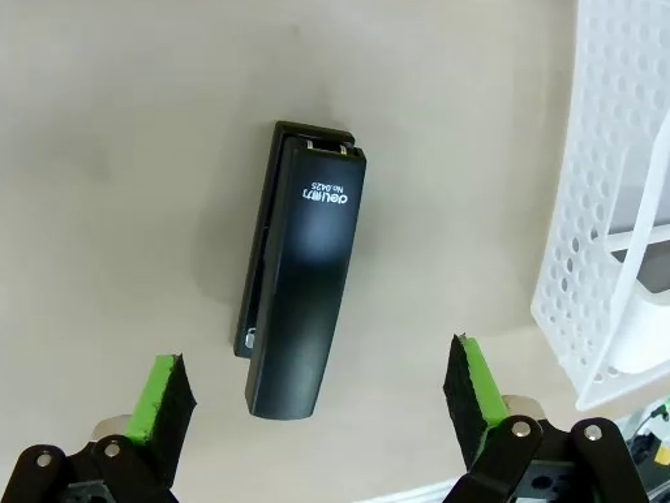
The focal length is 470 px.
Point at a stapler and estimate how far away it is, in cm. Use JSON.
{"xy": [303, 291], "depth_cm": 17.4}
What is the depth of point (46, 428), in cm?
25.1
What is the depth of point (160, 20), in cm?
16.2
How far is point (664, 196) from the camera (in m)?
0.237
